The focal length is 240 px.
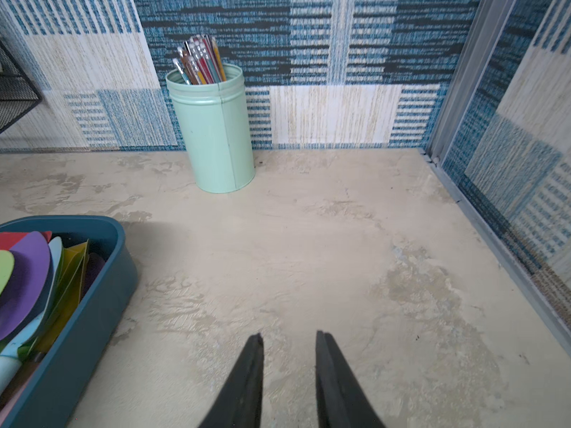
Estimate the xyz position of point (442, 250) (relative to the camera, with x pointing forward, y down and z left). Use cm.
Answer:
(32.5, 4.6, -21.3)

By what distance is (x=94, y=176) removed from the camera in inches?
17.83

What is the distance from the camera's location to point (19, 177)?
0.455 m

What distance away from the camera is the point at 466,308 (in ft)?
0.873

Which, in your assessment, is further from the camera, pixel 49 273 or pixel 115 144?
pixel 115 144

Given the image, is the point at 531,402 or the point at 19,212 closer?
the point at 531,402

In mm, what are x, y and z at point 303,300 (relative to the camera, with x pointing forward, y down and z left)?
(274, 91, -21)

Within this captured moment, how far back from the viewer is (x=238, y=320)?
259mm

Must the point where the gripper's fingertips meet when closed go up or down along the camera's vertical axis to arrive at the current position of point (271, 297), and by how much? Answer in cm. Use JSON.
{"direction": "down", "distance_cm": 3.9}

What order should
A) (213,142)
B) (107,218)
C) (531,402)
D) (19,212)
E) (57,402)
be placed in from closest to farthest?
(57,402), (531,402), (107,218), (213,142), (19,212)

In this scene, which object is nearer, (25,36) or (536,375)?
(536,375)

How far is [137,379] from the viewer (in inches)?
8.73

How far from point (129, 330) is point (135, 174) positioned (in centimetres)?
29.6

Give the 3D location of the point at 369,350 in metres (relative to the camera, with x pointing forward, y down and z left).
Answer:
(0.237, 0.125, -0.082)

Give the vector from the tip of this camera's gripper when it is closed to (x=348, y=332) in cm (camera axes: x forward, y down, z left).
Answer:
(15.3, 6.4, -6.4)

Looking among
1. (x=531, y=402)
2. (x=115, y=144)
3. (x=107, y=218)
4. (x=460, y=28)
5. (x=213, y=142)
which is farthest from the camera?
(x=115, y=144)

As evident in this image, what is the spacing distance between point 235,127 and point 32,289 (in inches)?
10.79

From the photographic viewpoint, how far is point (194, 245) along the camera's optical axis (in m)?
0.332

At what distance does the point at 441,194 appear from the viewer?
40.4cm

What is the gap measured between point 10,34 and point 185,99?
399 mm

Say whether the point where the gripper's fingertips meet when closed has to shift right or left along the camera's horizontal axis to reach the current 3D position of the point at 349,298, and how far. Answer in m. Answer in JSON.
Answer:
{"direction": "right", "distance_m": 0.071}

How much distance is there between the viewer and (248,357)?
8.0 centimetres

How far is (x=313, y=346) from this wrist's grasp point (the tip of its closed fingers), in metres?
0.164

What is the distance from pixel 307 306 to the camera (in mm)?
269

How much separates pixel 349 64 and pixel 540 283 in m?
0.427

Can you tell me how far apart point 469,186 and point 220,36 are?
19.83 inches

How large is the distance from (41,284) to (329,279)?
0.928 ft
